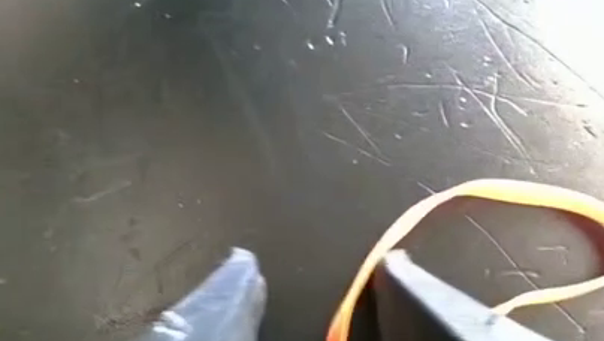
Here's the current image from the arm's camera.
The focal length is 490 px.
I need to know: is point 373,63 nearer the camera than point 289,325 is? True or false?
false
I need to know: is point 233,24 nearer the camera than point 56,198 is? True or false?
false
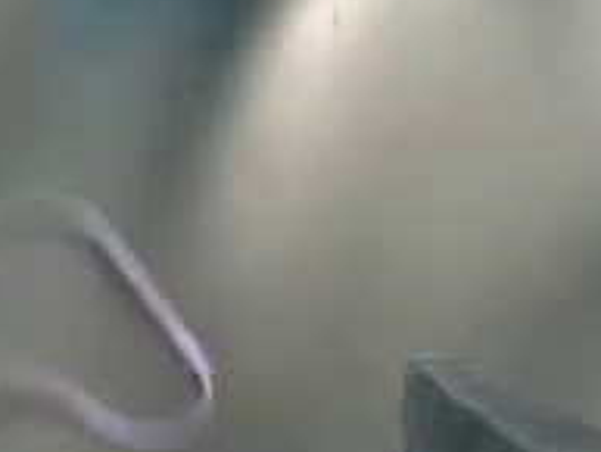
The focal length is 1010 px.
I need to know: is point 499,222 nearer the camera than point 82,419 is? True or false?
false
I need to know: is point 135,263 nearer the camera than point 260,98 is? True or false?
true
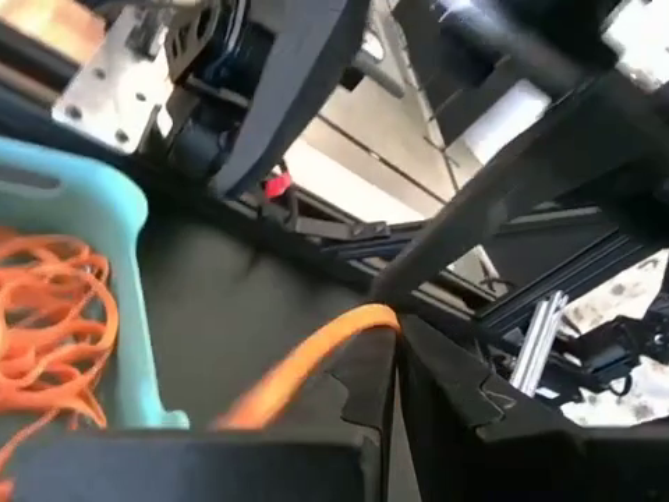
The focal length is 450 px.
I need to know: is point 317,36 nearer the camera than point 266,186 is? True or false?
true
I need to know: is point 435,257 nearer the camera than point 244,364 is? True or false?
true
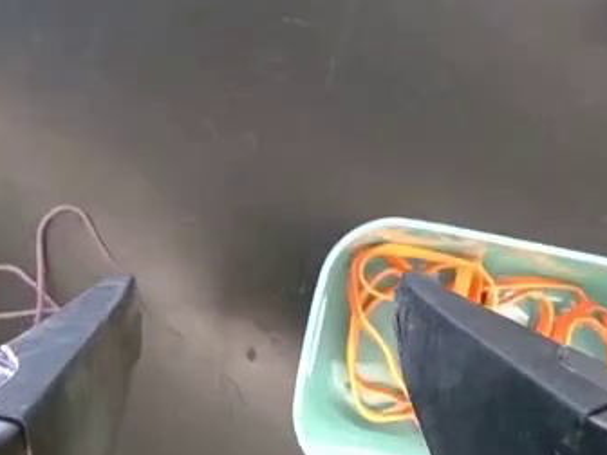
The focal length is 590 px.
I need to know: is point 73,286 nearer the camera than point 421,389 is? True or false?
false
